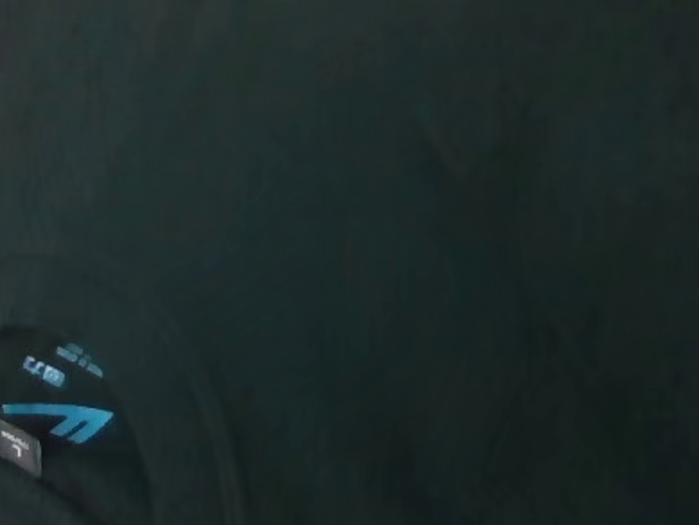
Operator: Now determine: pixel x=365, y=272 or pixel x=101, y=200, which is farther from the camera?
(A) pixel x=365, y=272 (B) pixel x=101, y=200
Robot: B
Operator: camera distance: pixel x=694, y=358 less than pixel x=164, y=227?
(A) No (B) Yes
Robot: B
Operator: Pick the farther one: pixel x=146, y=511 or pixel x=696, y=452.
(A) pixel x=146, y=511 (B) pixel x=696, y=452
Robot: A
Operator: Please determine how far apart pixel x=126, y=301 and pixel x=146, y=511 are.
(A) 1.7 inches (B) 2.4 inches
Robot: B
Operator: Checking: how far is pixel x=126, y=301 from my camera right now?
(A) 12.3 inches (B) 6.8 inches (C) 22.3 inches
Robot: A
